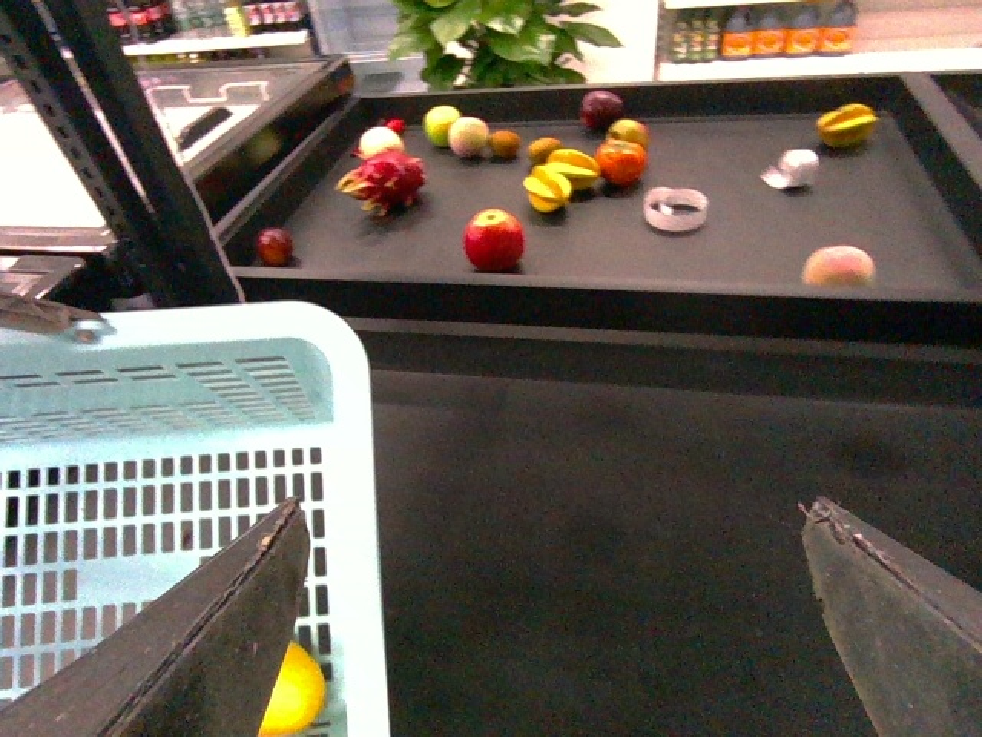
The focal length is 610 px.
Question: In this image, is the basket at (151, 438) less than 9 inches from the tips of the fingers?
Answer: no

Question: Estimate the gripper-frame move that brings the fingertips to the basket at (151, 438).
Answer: left 10.4 inches, down 7.8 inches, forward 11.5 inches

